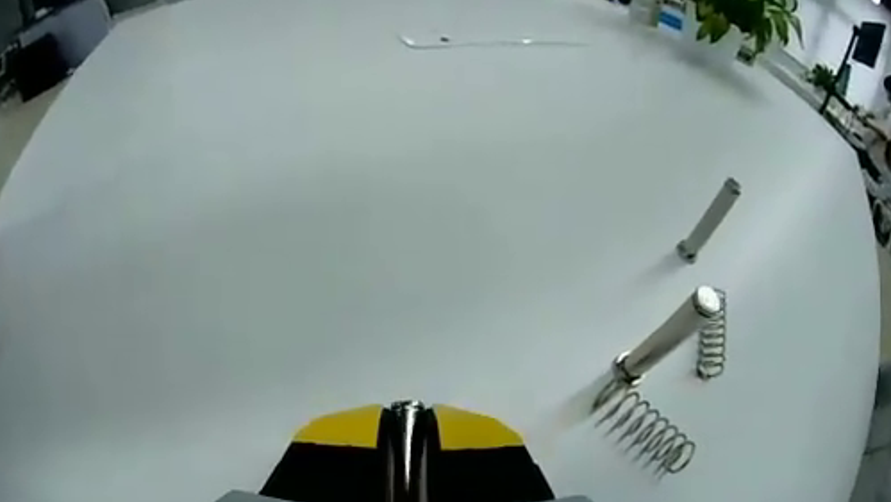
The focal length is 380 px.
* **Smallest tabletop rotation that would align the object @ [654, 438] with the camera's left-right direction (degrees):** 42
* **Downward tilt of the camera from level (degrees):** 49
